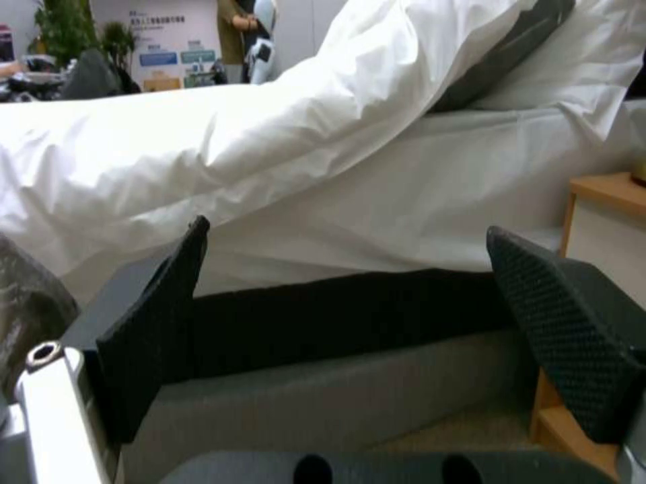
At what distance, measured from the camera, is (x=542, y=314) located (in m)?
0.095

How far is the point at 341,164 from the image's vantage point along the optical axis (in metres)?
0.466

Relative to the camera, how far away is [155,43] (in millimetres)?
4857

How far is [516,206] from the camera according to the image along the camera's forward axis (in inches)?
20.94

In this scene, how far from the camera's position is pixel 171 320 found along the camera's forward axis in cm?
10.0

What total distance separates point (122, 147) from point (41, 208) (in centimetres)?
11.4

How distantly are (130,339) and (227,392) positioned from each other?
1.758 ft

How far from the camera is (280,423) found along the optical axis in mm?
594

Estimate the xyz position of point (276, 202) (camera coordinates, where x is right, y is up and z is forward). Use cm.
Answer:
(-7.1, 4.6, 47.5)

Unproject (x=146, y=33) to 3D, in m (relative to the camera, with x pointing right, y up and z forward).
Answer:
(-2.680, 2.372, 4.820)

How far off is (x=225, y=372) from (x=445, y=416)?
44.5 cm

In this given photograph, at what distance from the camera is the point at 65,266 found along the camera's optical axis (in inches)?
17.18

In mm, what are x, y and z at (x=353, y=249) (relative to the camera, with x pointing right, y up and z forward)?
(44, -4, 519)

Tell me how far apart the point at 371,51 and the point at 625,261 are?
16.27 inches

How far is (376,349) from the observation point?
600mm

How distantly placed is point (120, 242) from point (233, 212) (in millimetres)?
152

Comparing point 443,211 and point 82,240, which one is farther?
point 443,211

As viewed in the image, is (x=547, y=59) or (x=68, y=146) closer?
(x=68, y=146)

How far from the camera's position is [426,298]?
0.580 m

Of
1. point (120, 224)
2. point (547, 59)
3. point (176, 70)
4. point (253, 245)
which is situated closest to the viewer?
point (120, 224)

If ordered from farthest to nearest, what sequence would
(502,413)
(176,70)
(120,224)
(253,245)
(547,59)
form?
(176,70)
(502,413)
(547,59)
(253,245)
(120,224)

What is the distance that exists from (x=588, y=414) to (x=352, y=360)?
53.4 centimetres
